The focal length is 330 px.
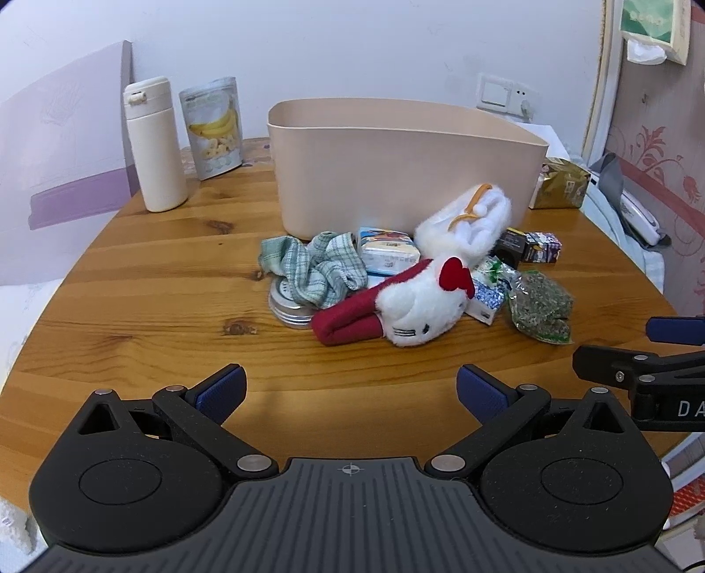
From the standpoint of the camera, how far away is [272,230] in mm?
339

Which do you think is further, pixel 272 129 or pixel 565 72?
pixel 565 72

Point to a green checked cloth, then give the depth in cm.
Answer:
(313, 269), 22.5 cm

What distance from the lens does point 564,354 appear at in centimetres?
21.8

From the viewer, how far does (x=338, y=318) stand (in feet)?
0.688

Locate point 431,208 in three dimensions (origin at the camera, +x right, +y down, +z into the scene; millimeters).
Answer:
(75, -76, 297)

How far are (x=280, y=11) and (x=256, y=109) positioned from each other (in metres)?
0.228

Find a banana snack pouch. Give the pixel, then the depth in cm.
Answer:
(214, 128), 43.2 cm

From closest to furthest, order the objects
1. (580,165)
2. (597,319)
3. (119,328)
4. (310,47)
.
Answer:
(119,328) < (597,319) < (310,47) < (580,165)

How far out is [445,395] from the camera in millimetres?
196

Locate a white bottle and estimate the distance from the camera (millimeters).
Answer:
(154, 146), 322 millimeters

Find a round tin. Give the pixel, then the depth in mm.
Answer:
(287,309), 226 mm

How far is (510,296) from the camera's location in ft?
0.755

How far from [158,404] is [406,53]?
0.739 metres

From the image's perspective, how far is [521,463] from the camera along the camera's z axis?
2.17 inches

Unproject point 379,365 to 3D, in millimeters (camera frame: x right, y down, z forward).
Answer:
(19, 50, 214)

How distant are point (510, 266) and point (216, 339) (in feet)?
0.809

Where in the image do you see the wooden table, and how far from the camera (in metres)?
(146, 282), 0.271 metres

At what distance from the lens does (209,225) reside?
13.81 inches

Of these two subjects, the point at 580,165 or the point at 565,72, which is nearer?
the point at 565,72

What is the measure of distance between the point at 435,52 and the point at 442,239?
22.97 inches

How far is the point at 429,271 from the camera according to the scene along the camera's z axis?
0.686ft
